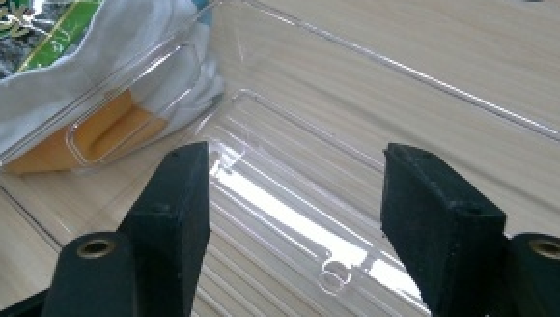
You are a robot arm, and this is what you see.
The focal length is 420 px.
In this image, the depth of the tray floor at (288, 236) is roughly 23.1 cm.
The spot at pixel (93, 219) is at a depth of 24.0 cm.
From the look of it, the spot at pixel (304, 229) is 23.4 cm from the camera.
Between the spot at pixel (321, 60) and the spot at pixel (70, 296), the one that comes first in depth is the spot at pixel (70, 296).
Of the two, the spot at pixel (114, 101) and the spot at pixel (483, 37), the farther is the spot at pixel (483, 37).
The spot at pixel (282, 76) lies at roughly 30.4 cm from the camera.
